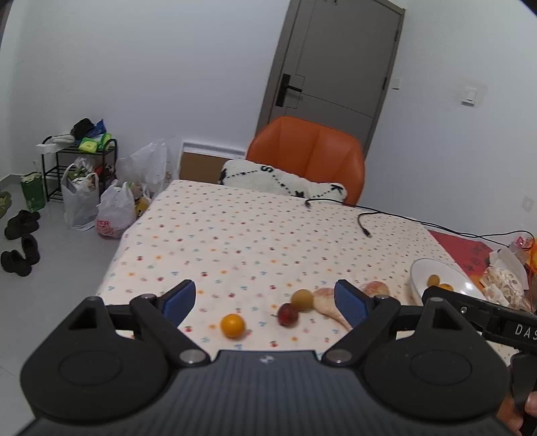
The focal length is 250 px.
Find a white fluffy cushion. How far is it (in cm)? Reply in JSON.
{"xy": [239, 173], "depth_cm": 90.8}
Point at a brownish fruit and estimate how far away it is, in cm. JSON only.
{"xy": [302, 298], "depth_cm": 28.8}
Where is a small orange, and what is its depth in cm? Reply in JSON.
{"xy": [232, 324], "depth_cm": 23.1}
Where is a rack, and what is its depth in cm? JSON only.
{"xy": [56, 170], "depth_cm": 145.2}
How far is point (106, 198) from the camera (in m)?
1.241
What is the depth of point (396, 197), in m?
1.450
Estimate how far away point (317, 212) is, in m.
0.567
